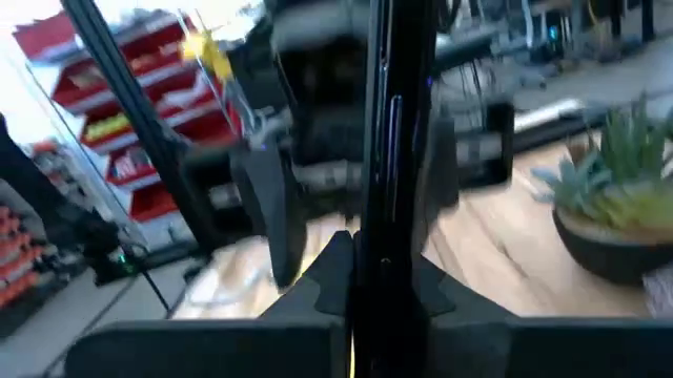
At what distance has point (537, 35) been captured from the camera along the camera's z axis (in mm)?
3707

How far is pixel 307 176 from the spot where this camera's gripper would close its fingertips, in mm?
67

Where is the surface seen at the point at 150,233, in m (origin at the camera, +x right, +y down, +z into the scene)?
(-1.629, 0.389, 3.019)

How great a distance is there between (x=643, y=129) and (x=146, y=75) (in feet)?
9.159

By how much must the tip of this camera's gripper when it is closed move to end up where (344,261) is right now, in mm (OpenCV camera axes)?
(-8, -2, -30)

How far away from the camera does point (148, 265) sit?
706mm

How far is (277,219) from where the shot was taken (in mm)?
143

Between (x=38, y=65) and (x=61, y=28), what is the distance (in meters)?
0.406

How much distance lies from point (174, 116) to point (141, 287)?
140.6 cm

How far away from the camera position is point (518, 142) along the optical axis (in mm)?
586

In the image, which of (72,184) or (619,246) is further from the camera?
(72,184)

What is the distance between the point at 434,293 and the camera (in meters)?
0.065

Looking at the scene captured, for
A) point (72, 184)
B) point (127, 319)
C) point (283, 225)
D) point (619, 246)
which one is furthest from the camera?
point (72, 184)

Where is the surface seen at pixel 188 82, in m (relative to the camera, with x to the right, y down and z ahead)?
(-1.097, -0.811, 2.564)

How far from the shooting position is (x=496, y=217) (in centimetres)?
44.0

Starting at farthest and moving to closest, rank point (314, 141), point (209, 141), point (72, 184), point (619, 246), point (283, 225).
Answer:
1. point (72, 184)
2. point (209, 141)
3. point (619, 246)
4. point (314, 141)
5. point (283, 225)

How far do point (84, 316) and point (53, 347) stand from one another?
284mm

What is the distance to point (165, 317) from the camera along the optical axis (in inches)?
20.23

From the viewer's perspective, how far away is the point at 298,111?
0.175 meters

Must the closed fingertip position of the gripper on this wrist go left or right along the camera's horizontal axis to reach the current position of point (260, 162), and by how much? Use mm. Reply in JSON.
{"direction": "left", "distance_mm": 46}

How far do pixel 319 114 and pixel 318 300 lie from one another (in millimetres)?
125

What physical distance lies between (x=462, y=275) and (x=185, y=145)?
0.493m

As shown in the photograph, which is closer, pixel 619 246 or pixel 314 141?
pixel 314 141

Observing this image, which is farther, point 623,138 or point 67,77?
point 67,77

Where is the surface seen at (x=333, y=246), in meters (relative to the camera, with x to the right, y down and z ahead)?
(0.000, 0.015, 0.090)

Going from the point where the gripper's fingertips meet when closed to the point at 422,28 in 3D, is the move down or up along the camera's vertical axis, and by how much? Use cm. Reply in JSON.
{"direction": "up", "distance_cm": 4.8}

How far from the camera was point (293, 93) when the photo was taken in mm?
175
